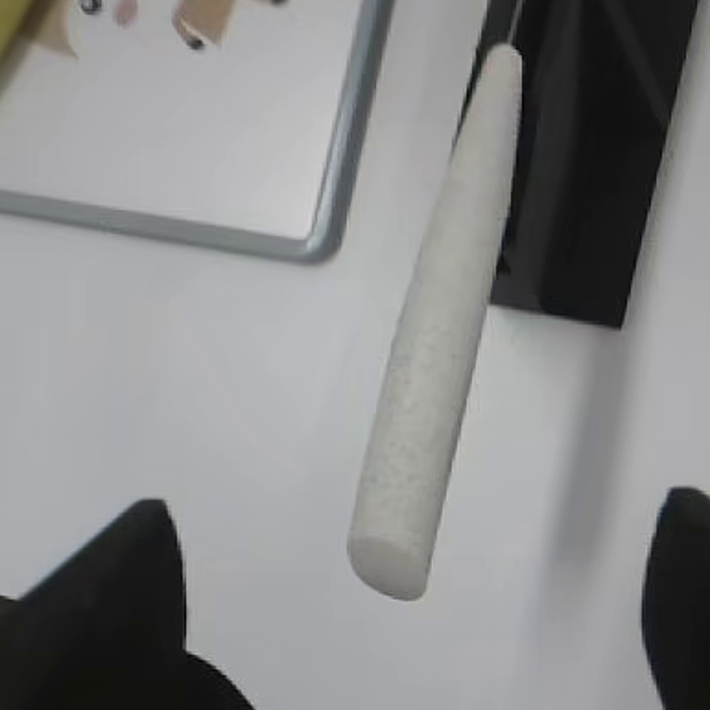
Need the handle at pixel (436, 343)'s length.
My estimate is 5.2 inches.
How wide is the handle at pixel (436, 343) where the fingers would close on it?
The handle at pixel (436, 343): about 0.7 inches.
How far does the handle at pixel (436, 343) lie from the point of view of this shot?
7.9 inches.
